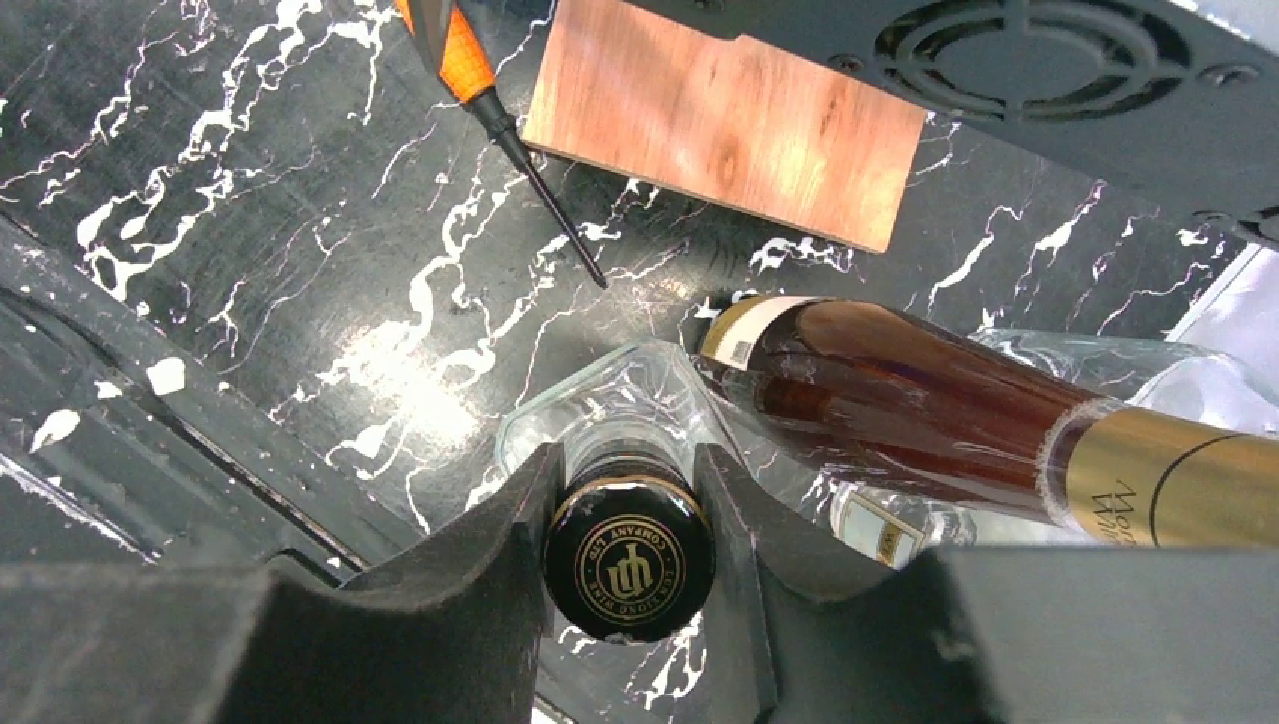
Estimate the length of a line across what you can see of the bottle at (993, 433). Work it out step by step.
Physical span: about 4.1 cm
Opposite edges: (969, 506), (1017, 364)
Span in pixels = sqrt((1017 - 969)^2 + (506 - 364)^2) = 150 px
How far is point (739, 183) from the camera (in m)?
0.37
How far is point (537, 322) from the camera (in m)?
0.38
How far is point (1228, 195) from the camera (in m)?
0.11
